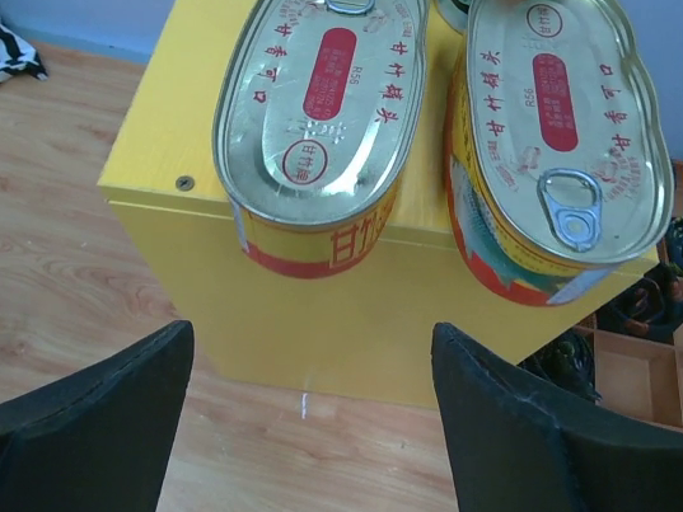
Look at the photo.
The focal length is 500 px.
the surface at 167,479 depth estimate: 46.6 centimeters
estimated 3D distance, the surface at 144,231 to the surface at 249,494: 33.2 centimeters
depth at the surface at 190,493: 46.1 centimeters
